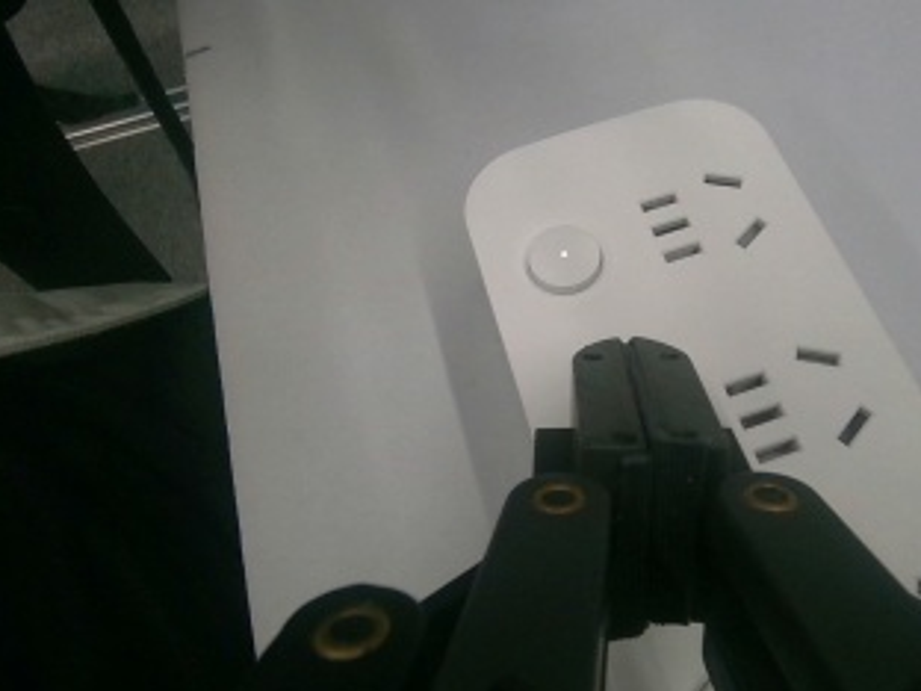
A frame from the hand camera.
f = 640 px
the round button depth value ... 0.126 meters.
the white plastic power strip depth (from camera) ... 0.129 meters.
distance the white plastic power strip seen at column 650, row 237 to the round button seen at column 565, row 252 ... 0.018 meters.
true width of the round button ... 0.014 meters.
